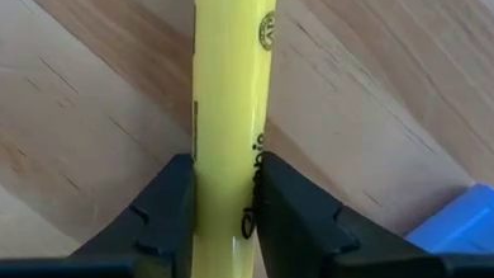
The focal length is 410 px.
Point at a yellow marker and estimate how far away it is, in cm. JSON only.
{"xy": [237, 23], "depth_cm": 7.8}
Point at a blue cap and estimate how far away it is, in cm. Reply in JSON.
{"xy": [480, 224], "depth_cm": 9.6}
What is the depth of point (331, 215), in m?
0.07
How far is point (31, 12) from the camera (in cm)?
9.0
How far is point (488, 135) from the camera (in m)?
0.10
